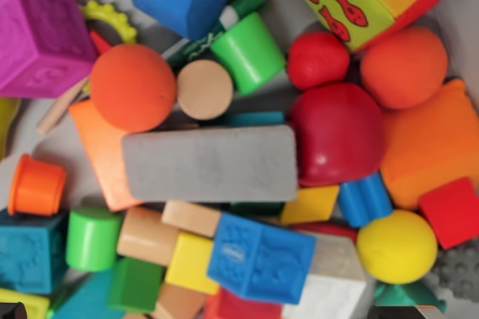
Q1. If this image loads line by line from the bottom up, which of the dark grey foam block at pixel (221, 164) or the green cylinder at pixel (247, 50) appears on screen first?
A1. the dark grey foam block

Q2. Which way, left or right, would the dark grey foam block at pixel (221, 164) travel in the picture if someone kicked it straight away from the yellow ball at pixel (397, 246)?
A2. left

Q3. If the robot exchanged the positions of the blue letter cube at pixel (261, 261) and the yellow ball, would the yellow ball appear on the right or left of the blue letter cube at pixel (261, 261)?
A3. left

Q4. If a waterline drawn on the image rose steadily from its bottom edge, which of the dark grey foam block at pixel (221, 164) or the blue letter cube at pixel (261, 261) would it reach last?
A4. the dark grey foam block

